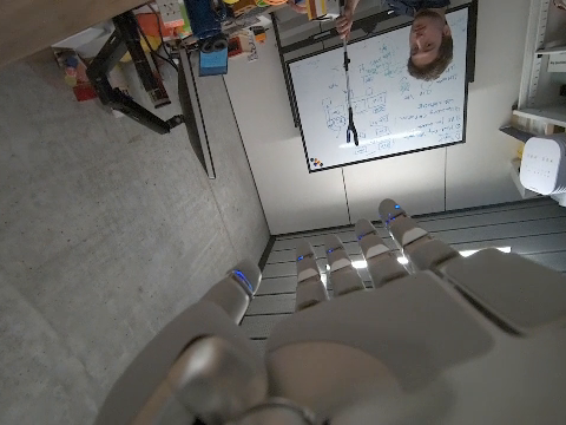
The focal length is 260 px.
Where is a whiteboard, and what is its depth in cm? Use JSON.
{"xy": [409, 111], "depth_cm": 192.4}
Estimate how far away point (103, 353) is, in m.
1.005
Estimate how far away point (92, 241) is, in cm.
102.9
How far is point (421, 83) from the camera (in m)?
1.830
